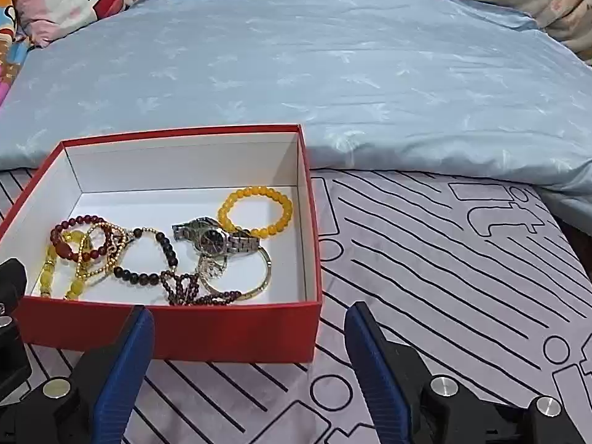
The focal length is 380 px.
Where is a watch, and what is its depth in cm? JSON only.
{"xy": [204, 233], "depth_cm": 29.1}
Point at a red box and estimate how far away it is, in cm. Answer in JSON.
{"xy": [166, 178], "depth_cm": 35.6}
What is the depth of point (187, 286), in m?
0.270
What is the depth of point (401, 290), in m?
0.260
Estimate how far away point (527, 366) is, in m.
0.197
